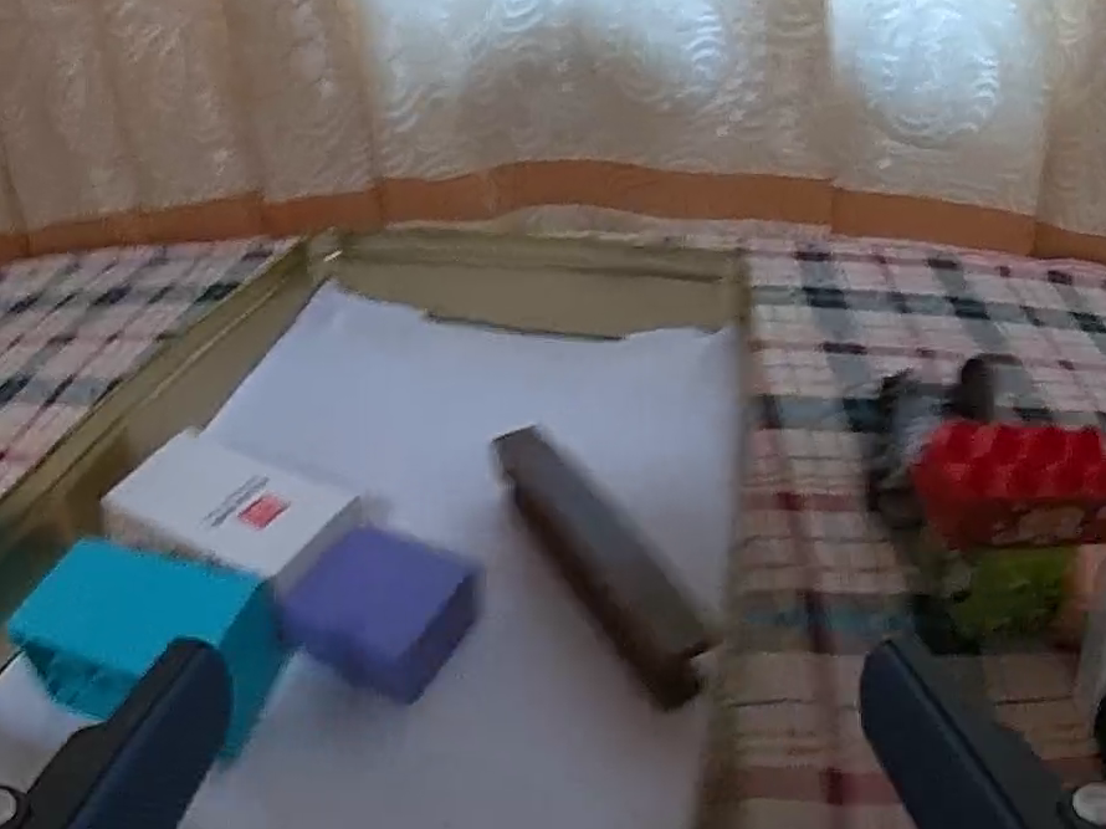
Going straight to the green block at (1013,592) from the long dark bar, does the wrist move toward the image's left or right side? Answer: right
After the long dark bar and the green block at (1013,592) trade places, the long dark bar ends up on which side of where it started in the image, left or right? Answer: right
